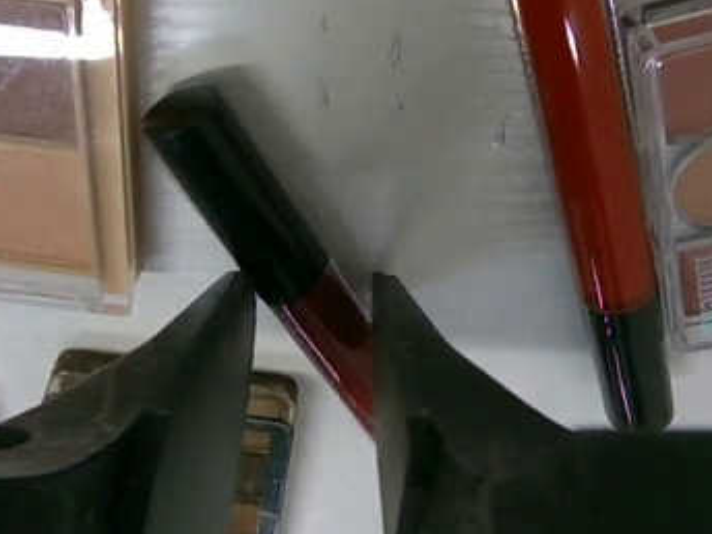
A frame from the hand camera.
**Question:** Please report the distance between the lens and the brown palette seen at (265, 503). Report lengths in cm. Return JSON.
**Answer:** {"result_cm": 19.8}

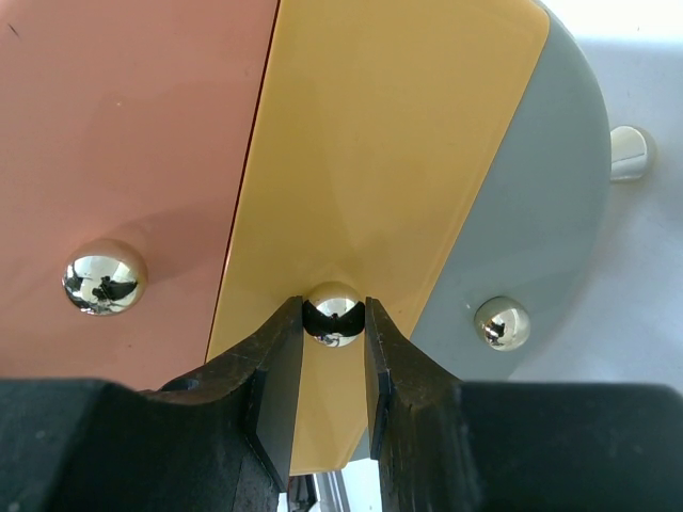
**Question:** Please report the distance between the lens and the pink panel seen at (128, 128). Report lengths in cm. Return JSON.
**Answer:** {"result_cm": 10.5}

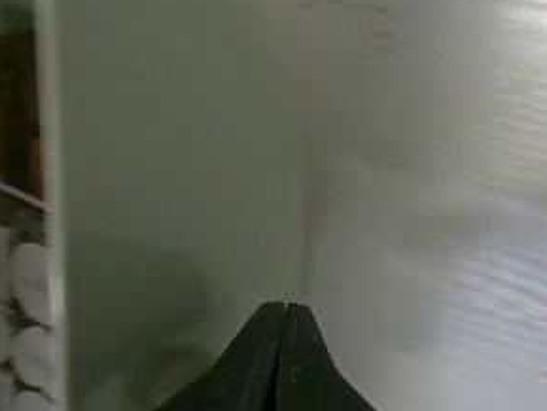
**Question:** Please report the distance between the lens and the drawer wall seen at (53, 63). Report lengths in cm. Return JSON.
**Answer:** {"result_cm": 10.5}

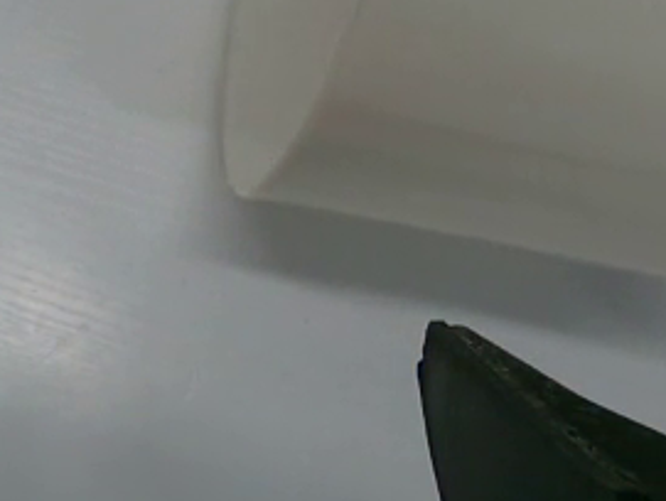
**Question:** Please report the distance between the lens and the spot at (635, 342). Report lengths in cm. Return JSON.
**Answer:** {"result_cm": 45.0}

